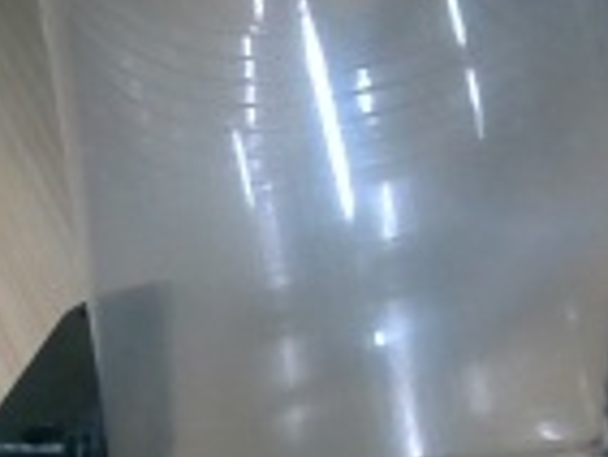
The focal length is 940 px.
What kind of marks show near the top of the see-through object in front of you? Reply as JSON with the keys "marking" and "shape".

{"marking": "faint lines", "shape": "curved"}

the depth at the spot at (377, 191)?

I'd say 7 cm.

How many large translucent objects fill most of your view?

There is one large translucent object filling most of the view.

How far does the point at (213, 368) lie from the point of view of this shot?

Around 7 cm.

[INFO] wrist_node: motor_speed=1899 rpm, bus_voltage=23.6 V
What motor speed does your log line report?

The log line reports a motor speed of 1899 rpm.

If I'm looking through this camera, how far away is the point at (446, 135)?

Approximately 7 cm.

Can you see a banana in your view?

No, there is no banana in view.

